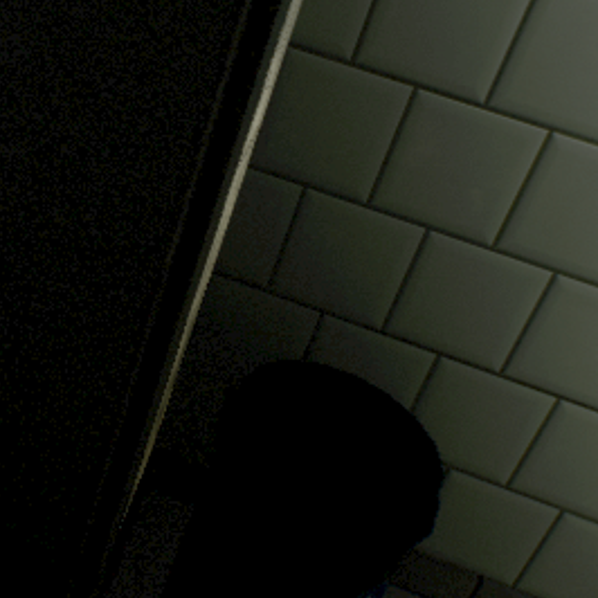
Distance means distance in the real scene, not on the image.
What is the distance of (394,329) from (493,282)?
22cm

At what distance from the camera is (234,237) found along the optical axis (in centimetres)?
149

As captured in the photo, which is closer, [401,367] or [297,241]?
[297,241]

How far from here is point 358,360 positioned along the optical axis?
1.60 metres

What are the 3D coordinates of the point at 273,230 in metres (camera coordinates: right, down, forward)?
(-0.06, -0.15, 1.48)

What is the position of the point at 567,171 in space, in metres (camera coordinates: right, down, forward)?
(0.48, -0.24, 1.39)

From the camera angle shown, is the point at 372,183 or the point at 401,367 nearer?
the point at 372,183

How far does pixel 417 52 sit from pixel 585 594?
1271 mm

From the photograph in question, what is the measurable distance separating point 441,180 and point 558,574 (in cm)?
96

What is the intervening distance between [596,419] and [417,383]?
1.17 feet

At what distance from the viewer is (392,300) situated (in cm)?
153

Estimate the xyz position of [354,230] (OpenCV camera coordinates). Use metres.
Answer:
(0.10, -0.15, 1.47)

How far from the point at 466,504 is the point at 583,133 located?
851 millimetres

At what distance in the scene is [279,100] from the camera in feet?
4.45

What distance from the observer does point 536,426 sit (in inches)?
64.4

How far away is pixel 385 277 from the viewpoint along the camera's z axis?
4.95ft

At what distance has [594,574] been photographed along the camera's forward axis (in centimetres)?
179

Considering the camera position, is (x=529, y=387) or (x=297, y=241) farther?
(x=529, y=387)

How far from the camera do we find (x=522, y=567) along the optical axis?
180 centimetres

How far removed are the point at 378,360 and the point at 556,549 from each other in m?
0.59

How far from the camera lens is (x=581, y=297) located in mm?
1497
